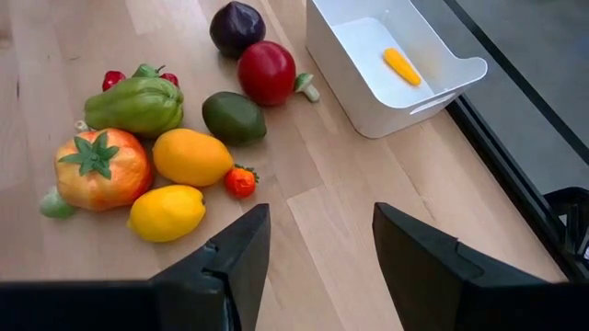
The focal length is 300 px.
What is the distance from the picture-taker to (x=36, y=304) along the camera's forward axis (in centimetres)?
3.8

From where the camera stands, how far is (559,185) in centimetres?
126.1

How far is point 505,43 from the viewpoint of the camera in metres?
1.623

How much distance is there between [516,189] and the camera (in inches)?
13.39

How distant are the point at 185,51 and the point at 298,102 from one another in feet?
0.546

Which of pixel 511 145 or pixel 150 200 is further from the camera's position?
pixel 511 145

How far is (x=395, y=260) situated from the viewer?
0.088 meters

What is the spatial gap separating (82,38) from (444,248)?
0.490 meters

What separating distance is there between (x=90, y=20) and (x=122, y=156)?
0.863ft

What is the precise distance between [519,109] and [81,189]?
172.2 centimetres

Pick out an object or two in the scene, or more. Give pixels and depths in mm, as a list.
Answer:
- red apple (267, 71): 326 mm

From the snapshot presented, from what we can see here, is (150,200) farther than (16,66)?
No

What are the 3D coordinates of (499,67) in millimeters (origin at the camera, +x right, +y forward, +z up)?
(1036, 1503, 498)

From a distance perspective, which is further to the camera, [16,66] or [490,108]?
[490,108]

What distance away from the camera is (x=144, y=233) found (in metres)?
0.268

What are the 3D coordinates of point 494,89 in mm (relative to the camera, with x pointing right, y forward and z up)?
(971, 1442, 371)

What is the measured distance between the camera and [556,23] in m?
1.711

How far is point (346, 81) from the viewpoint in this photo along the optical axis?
1.102 ft
